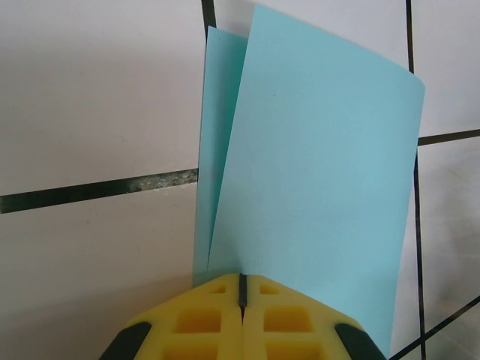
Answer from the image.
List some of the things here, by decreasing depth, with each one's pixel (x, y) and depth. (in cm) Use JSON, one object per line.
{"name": "light blue folded paper", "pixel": [316, 186], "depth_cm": 11.1}
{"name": "light blue folded paper", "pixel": [225, 51], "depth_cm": 9.0}

